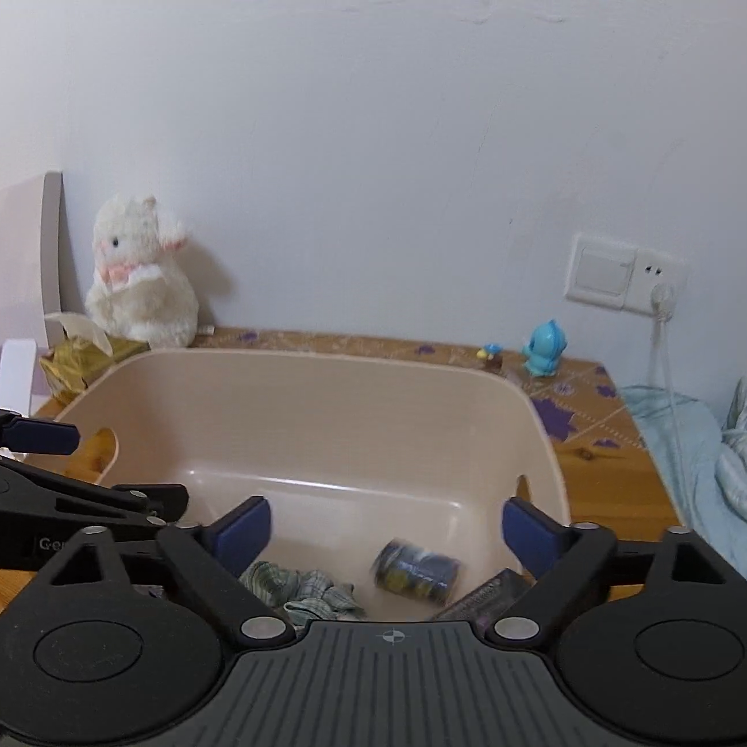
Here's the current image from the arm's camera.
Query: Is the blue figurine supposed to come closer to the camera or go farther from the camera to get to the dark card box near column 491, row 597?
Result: Closer
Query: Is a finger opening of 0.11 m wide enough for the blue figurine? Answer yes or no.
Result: Yes
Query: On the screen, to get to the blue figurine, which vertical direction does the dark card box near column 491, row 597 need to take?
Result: Up
